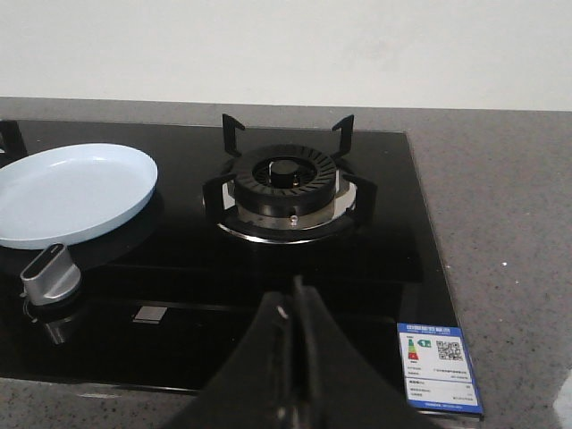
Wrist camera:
the blue label located at (435, 353) width estimate	48 mm
nearest to cam (the blue label located at (435, 353)|the pale blue plate located at (71, 193))	the blue label
